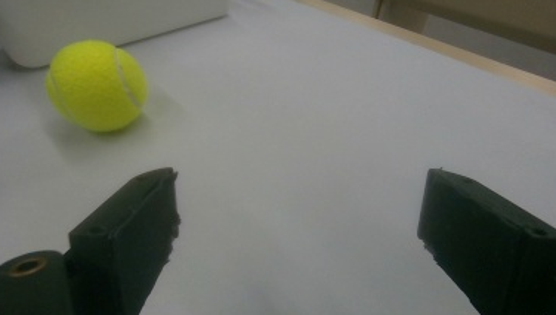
**Question:** depth of the point at <119, 309>
In millimetres, please.
**Answer:** 65 mm or so.

**Question:** nearer the camera? the point at <194, 108> or the point at <138, 154>
**Answer:** The closer one is the point at <138, 154>.

**Question:** Depth ordering question: the point at <402, 163> in front of the point at <402, 293> relative to the camera?
**Answer:** No.

**Question:** How far off is the point at <302, 232> from whoever took this picture? In millimetres, please.
**Answer:** Maybe 200 mm.

